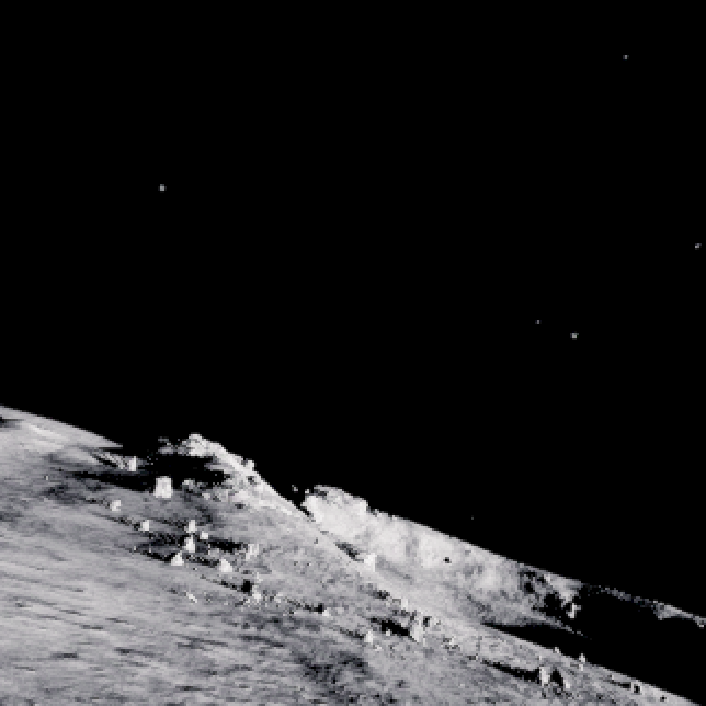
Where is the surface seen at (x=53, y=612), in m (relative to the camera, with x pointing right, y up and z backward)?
(-8.58, -7.56, -19.12)

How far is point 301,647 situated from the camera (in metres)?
31.5

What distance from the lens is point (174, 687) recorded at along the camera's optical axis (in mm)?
15535

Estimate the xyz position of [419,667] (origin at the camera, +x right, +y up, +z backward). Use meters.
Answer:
(3.98, -19.08, -39.98)

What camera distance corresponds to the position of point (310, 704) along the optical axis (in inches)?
758

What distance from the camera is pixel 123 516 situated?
238 feet

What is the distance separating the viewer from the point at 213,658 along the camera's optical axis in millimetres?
21089

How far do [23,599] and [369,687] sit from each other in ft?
45.9

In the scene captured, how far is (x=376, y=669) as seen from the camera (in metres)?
32.6

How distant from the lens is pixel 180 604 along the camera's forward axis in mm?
32801

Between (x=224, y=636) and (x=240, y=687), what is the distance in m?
8.95

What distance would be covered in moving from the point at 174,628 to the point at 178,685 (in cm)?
927

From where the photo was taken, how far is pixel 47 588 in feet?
77.3

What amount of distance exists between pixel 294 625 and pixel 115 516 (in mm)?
38618

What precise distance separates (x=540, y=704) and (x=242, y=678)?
29872mm

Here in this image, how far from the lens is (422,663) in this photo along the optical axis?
4264cm

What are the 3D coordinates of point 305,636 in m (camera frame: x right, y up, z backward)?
(-2.56, -15.53, -36.09)
